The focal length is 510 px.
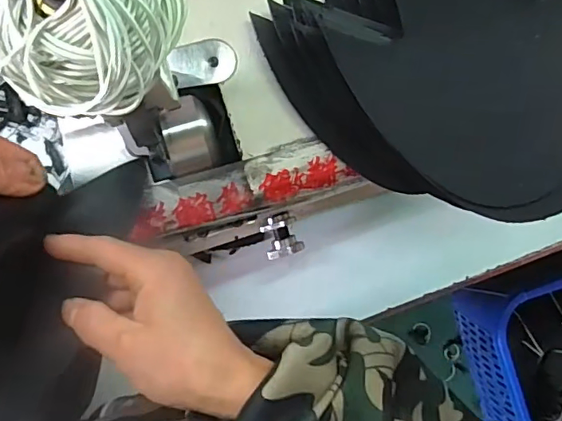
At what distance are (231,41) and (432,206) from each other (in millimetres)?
297

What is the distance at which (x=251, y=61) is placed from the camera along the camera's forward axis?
37.5 centimetres

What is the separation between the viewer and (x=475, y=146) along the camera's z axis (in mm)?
356

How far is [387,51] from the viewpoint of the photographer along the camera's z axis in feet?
1.099

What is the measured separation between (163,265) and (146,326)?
0.033m

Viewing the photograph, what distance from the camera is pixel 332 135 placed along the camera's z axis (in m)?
0.370

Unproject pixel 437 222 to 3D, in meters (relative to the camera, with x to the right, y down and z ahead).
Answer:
(0.171, 0.012, 0.549)

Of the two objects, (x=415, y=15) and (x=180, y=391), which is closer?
(x=180, y=391)

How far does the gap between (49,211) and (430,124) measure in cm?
25.9

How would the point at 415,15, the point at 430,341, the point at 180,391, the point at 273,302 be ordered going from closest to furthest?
the point at 180,391
the point at 415,15
the point at 273,302
the point at 430,341

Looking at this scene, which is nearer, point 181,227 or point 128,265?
point 128,265

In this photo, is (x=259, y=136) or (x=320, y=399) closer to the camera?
(x=320, y=399)

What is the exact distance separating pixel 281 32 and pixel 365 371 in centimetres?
23.3

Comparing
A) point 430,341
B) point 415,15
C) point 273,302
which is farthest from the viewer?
point 430,341

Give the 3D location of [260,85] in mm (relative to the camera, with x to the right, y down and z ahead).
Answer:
(-15, -95, 375)

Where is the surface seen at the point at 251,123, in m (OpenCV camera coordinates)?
(-0.022, -0.065, 0.374)

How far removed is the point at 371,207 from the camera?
0.546 meters

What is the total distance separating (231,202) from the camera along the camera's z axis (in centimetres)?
38.0

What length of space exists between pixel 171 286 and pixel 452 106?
22.4 cm

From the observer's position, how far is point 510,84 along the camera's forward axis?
1.147ft

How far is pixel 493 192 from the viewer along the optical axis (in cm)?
35.8

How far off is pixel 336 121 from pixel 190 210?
125mm

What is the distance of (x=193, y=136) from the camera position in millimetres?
374
